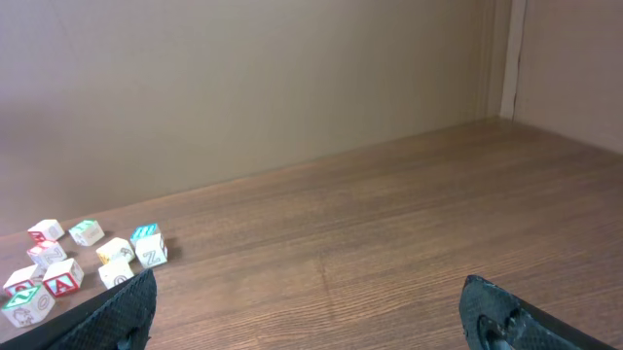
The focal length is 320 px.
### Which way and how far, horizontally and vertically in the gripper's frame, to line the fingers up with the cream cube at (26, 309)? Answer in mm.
left: 318 mm and down: 214 mm

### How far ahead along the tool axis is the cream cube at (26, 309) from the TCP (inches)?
7.2 in

